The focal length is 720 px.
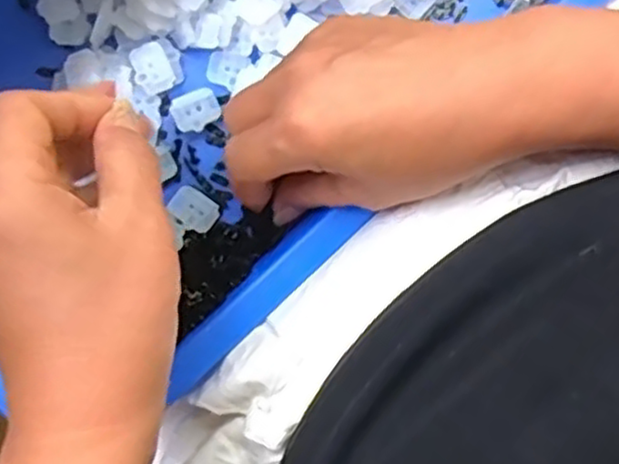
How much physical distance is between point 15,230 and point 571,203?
0.613 feet

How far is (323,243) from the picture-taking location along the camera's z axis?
316 mm

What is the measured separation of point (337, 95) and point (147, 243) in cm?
8.5

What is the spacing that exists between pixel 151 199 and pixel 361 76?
8.7 centimetres

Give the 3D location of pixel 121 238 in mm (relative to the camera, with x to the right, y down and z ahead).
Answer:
(-61, 2, 236)

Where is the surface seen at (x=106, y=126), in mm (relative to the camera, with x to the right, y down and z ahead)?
(-74, -39, 268)

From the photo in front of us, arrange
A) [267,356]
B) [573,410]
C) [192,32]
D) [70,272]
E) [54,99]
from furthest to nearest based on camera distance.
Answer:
[192,32], [267,356], [54,99], [70,272], [573,410]

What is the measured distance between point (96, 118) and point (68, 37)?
88mm

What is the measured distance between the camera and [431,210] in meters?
0.295

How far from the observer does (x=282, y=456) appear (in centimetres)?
28.9

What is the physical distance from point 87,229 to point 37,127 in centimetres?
4.0

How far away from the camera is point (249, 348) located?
0.304m

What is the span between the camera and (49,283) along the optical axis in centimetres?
22.2

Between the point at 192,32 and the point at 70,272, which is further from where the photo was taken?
the point at 192,32

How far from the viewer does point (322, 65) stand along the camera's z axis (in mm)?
267

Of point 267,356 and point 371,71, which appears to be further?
point 267,356

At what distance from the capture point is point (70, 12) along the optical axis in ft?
1.108

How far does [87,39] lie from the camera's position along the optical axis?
13.09 inches

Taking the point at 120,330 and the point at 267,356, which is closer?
the point at 120,330

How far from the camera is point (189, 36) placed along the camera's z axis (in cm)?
33.6

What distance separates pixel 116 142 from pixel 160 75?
0.083 meters

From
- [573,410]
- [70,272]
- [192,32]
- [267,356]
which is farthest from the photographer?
[192,32]

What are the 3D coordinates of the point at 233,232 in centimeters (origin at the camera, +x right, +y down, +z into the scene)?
(-3.6, 0.0, 34.1)
